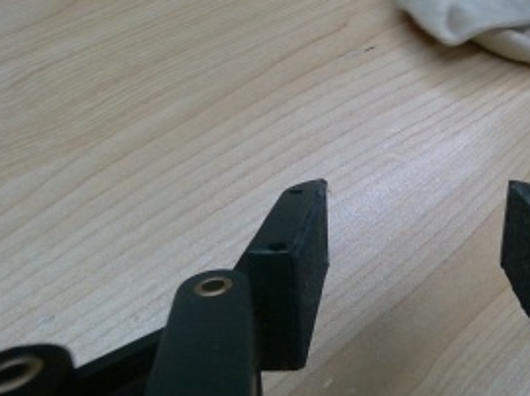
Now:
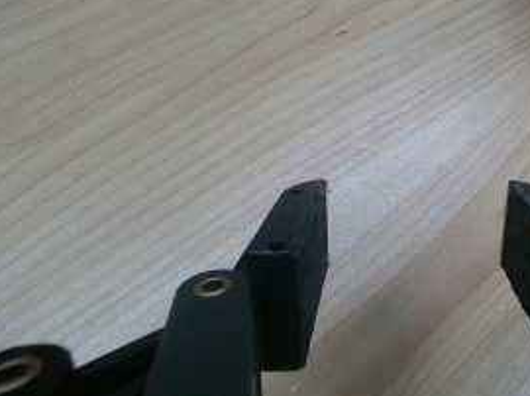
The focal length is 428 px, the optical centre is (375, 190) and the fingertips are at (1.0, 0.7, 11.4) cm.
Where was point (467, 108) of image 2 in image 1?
[490, 123]
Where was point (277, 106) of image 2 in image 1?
[310, 116]
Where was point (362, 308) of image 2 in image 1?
[392, 310]
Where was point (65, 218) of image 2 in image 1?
[110, 216]
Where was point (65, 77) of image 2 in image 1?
[109, 83]
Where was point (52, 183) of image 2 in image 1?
[97, 182]
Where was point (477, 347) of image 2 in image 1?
[502, 351]
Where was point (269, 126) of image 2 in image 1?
[302, 134]
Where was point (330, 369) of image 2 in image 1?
[361, 368]
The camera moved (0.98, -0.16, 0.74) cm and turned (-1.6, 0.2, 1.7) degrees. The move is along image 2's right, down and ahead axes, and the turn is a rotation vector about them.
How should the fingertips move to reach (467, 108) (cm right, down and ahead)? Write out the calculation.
Same point in image 1: (490, 123)
Lens distortion: small
With the camera's turn undone = (490, 123) rotated by (1.6, -0.2, -1.7) degrees = (487, 107)
Parallax in x = 487 - 467 = 20 px
Pixels from centre = 487 - 375 = 112 px
Depth = (focal length * move right - pixels from centre * move ahead) / parallax = (428 * 0.98 - 112 * 0.74) / 20 = (419.44 - 82.88) / 20 = 336.56 / 20 = 16.8 cm
Right of the camera = (x - centre x) * depth / focal length = (467 - 375) * 16.8 / 428 = 3.6 cm
Down from the camera = (y - centre y) * depth / focal length = (108 - 190) * 16.8 / 428 = -3.2 cm
From the fingertips = (right, down, depth) - fingertips = (3.6, -3.2, 16.8) - (1.0, 0.7, 11.4) = (2.6, -3.9, 5.4) cm
Between the fingers? no
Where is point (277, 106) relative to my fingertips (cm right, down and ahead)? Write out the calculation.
Same point in image 1: (310, 116)
Lens distortion: small
With the camera's turn undone = (310, 116) rotated by (1.6, -0.2, -1.7) degrees = (306, 106)
Parallax in x = 306 - 277 = 29 px
Pixels from centre = 306 - 375 = -69 px
Depth = (focal length * move right - pixels from centre * move ahead) / parallax = (428 * 0.98 - (-69) * 0.74) / 29 = (419.44 - (-51.06)) / 29 = 470.5 / 29 = 16.2 cm
Right of the camera = (x - centre x) * depth / focal length = (277 - 375) * 16.2 / 428 = -3.7 cm
Down from the camera = (y - centre y) * depth / focal length = (106 - 190) * 16.2 / 428 = -3.2 cm
From the fingertips = (right, down, depth) - fingertips = (-3.7, -3.2, 16.2) - (1.0, 0.7, 11.4) = (-4.7, -3.9, 4.8) cm
Between the fingers? no
